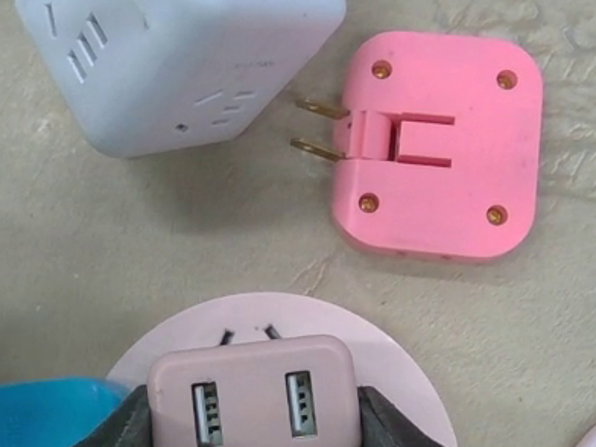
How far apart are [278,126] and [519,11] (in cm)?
8.4

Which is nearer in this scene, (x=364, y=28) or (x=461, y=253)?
(x=461, y=253)

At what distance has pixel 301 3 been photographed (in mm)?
160

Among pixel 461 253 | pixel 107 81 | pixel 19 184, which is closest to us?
pixel 107 81

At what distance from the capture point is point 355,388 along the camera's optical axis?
4.84 inches

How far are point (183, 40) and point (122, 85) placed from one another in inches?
0.85

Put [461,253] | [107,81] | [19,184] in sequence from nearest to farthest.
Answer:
1. [107,81]
2. [461,253]
3. [19,184]

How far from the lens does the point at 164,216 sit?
20.6cm

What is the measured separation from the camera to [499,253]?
186 mm

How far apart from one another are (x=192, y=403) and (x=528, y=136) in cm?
12.5

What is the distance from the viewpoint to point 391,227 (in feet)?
0.616

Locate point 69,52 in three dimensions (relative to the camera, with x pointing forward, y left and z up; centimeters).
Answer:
(16.5, 5.7, 4.2)

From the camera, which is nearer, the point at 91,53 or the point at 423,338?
the point at 91,53

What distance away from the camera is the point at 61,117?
0.214m

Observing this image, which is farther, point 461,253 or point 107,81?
point 461,253

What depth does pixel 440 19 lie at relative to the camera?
217 millimetres

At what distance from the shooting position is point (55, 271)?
0.668 feet

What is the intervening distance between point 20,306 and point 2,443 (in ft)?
0.217

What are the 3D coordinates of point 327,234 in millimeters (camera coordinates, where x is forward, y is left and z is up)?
(204, -9, -4)

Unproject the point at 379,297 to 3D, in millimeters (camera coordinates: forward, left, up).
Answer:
(200, -24, -23)

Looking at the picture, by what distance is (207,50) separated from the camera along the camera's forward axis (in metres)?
0.148

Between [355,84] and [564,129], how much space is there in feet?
0.220

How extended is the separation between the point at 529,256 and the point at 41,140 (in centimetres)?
15.7
